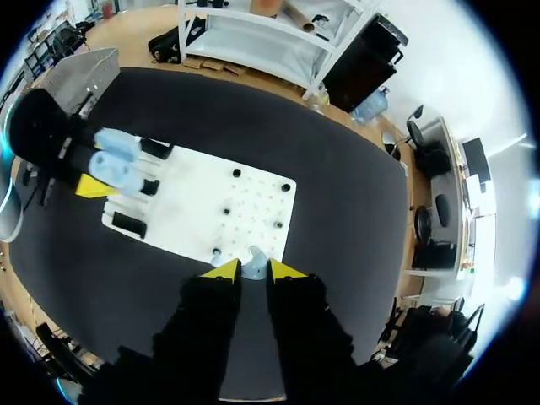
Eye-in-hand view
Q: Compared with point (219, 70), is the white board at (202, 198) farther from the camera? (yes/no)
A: No
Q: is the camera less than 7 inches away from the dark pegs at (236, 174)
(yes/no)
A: No
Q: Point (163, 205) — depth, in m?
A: 0.236 meters
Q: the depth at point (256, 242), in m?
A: 0.262 meters
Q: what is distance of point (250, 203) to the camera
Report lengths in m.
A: 0.270 meters
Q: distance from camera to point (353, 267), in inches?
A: 11.9 inches
